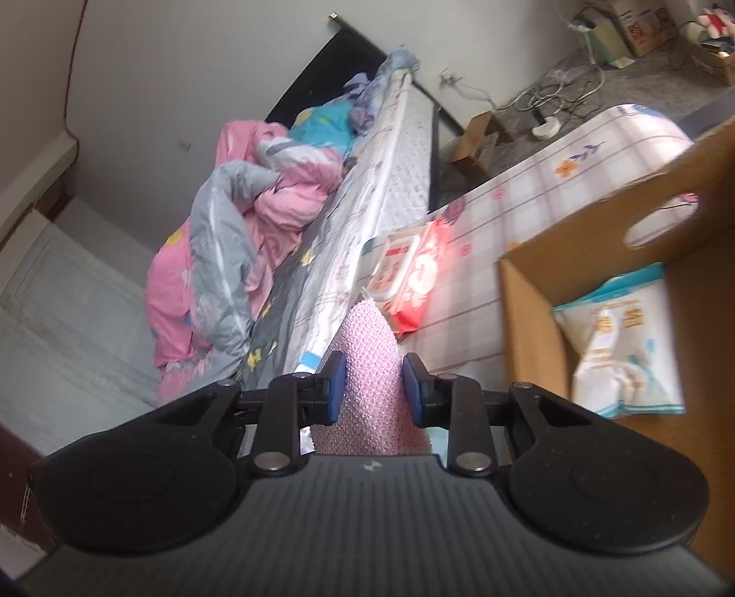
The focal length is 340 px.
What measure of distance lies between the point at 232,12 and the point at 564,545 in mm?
2227

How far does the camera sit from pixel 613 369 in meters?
0.220

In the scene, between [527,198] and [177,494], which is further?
[527,198]

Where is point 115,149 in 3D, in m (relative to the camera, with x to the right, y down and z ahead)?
(-2.276, -1.183, 2.248)

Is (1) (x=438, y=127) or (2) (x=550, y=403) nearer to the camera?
(2) (x=550, y=403)

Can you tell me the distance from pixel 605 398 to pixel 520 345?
9.6cm

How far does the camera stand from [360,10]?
1345 mm

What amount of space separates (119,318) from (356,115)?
8.367 ft

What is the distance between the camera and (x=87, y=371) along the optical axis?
198.4 centimetres

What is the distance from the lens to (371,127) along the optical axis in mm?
1236

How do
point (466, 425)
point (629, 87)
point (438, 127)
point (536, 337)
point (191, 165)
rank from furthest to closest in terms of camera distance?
point (191, 165), point (438, 127), point (629, 87), point (536, 337), point (466, 425)

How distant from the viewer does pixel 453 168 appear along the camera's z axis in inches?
54.91

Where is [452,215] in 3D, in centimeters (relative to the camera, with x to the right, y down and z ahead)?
(14.1, -11.8, 58.5)

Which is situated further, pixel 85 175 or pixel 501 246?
pixel 85 175

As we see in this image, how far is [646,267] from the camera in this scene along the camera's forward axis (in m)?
0.237

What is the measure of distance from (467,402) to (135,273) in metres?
3.890

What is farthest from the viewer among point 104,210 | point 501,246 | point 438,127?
point 104,210

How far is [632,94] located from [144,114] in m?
3.004

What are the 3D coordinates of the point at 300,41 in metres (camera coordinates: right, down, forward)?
(-0.394, -1.329, 1.520)

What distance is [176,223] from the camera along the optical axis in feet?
9.511

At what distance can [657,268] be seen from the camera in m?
0.229

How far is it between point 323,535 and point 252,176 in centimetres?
114.3

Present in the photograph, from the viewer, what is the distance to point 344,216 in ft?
2.968
